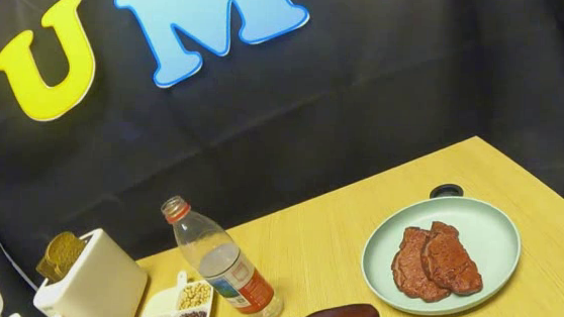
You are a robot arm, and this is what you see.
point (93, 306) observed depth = 16.4 in.
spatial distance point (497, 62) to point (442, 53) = 5.0 in.
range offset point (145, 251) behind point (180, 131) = 4.4 in.
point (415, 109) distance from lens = 25.5 in.
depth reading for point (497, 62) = 21.9 in.
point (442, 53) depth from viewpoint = 23.5 in.
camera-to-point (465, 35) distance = 22.7 in.
